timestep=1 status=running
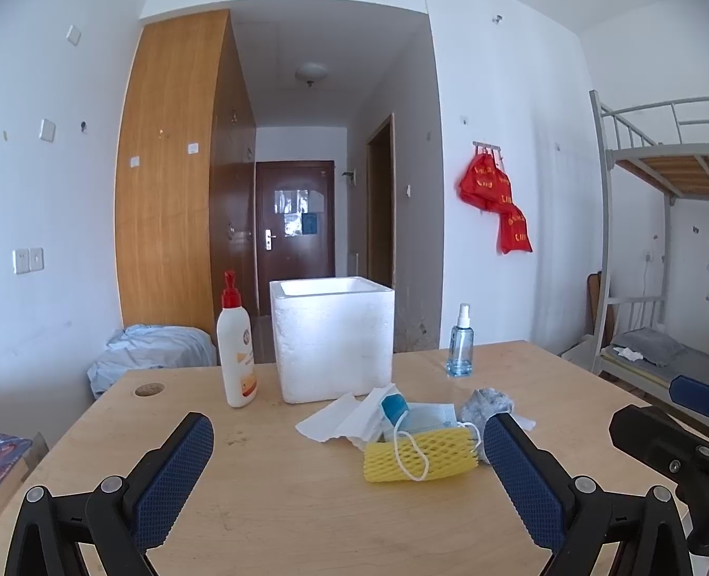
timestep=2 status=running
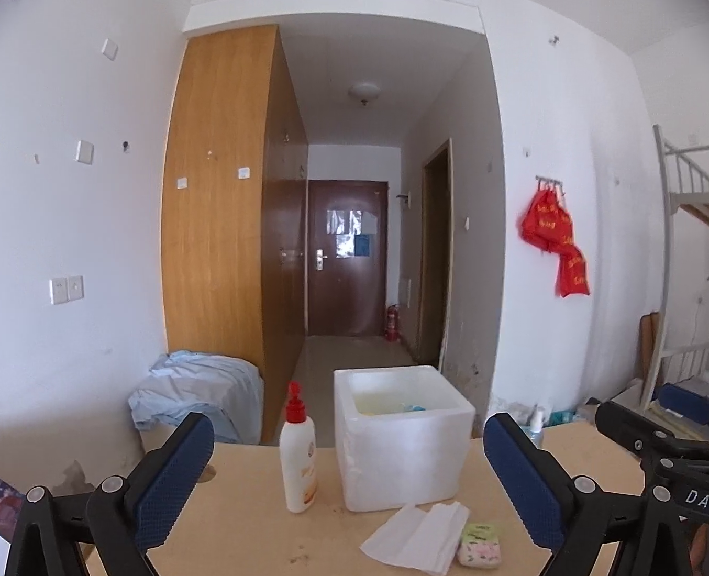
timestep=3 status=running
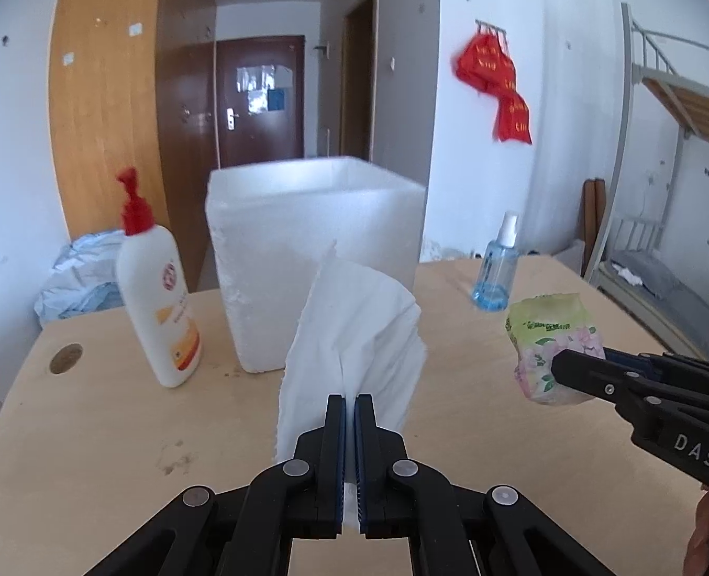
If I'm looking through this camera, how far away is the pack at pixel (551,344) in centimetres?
15 centimeters.

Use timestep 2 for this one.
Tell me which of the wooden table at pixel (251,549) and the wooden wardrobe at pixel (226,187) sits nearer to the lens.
The wooden table.

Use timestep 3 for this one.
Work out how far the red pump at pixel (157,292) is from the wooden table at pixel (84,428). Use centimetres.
16 centimeters.

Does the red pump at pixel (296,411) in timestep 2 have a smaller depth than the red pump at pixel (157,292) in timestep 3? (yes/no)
No.

